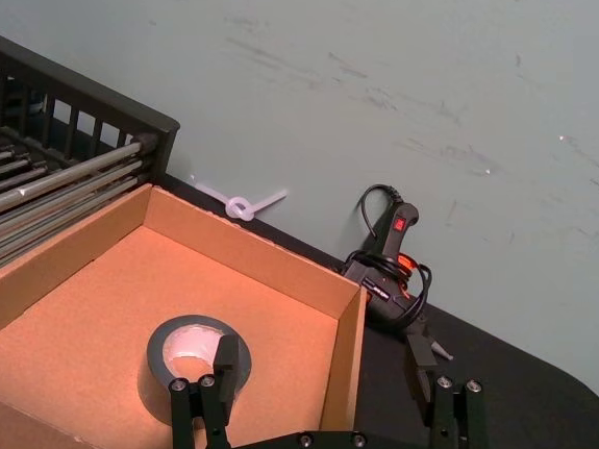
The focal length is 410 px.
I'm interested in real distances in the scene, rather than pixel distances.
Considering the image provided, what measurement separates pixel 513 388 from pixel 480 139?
0.722 feet

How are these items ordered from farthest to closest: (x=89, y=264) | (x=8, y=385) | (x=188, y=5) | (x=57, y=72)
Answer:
(x=188, y=5)
(x=57, y=72)
(x=89, y=264)
(x=8, y=385)

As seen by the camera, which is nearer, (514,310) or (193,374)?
(193,374)

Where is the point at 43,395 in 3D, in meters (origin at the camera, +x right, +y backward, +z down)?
(-0.130, -0.209, 0.087)

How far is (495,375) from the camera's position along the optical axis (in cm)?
35.9

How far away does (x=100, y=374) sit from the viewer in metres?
0.23

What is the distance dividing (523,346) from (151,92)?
45.3 centimetres

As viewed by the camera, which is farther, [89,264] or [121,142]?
[121,142]

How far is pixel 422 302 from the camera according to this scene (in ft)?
1.06

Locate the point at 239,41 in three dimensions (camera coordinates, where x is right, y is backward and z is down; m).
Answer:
(-0.054, -0.366, -0.164)

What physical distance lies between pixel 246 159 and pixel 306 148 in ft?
0.21

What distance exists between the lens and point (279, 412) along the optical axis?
256 millimetres

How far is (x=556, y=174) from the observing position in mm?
342

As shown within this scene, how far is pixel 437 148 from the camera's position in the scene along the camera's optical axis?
14.07 inches

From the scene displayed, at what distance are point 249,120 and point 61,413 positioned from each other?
278 millimetres

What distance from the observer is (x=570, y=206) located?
0.35 meters

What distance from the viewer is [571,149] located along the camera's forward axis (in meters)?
0.33

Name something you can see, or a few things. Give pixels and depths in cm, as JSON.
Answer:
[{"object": "roll", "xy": [191, 370], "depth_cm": 24.2}]
